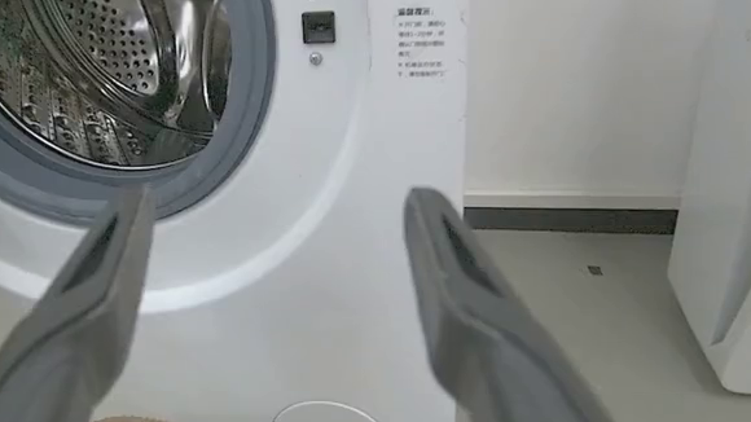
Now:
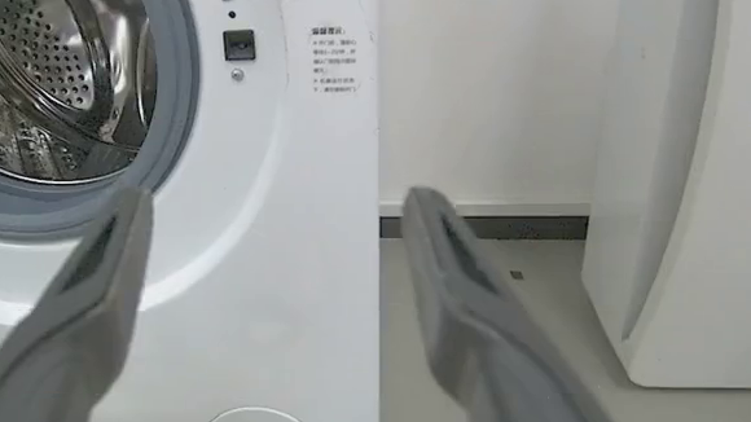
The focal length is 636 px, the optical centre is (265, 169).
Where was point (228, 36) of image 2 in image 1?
[307, 18]
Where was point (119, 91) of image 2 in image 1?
[184, 76]
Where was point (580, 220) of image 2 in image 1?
[668, 214]
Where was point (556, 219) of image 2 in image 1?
[641, 212]
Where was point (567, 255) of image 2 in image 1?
[653, 251]
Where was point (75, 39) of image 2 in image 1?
[141, 24]
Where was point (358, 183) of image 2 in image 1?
[442, 171]
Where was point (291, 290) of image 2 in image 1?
[366, 283]
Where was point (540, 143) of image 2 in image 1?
[623, 131]
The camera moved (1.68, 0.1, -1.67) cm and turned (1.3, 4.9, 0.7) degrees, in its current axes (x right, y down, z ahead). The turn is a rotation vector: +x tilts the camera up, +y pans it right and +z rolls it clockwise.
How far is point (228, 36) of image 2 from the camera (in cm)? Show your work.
Same point in image 1: (307, 18)
Lens distortion: small
With the camera's turn undone = (307, 18) rotated by (-1.3, -4.9, -0.7) degrees = (251, 33)
Shift in x = 251 - 228 = 23 px
Pixels from centre = 251 - 265 = -14 px
Depth = (focal length * move right - pixels from centre * move ahead) / shift = (636 * 1.68 - (-14) * (-1.67)) / 23 = (1068.48 - 23.38) / 23 = 1045.1 / 23 = 45.4 cm
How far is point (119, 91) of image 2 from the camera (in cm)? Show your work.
Same point in image 1: (184, 76)
Lens distortion: small
With the camera's turn undone = (184, 76) rotated by (-1.3, -4.9, -0.7) degrees = (127, 91)
Shift in x = 127 - 119 = 8 px, too small to triangulate
Depth ~ 90.3 cm
